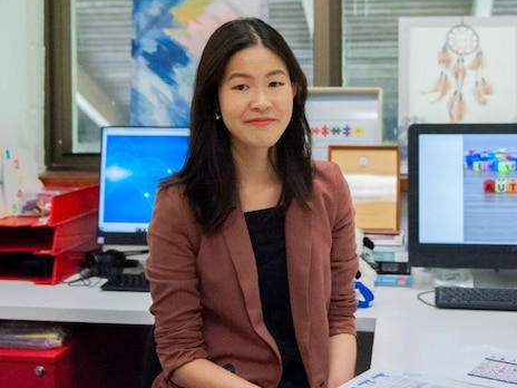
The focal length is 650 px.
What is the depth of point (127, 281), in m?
1.935
